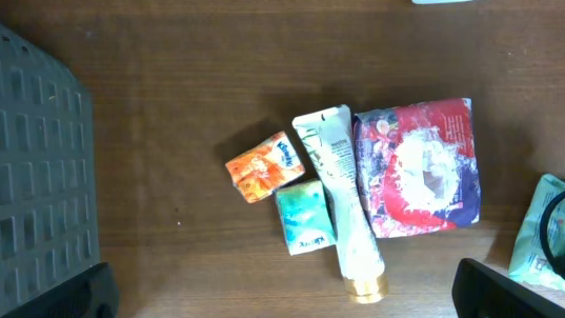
Q1. Next, the distance between the spot at (418,37) and the spot at (364,8). In cm, please. Digits only.
A1. 7.2

Q2. I'd like the distance from the camera to the spot at (522,238). In cm, please. Digits only.
A2. 39.6

Q3. Between the spot at (279,163) and the spot at (174,220), how far is it (cm)? Digits only.
A3. 14.2

Q4. What's the distance to the spot at (279,163) from the camera position (cm)? Digits only.
A4. 37.6

Q5. From where this photo was taken, how far away is the spot at (377,121) (cm)? Digits only.
A5. 34.8

Q6. The spot at (377,121) is how far from the spot at (279,121) (cm)? Digits only.
A6. 11.3

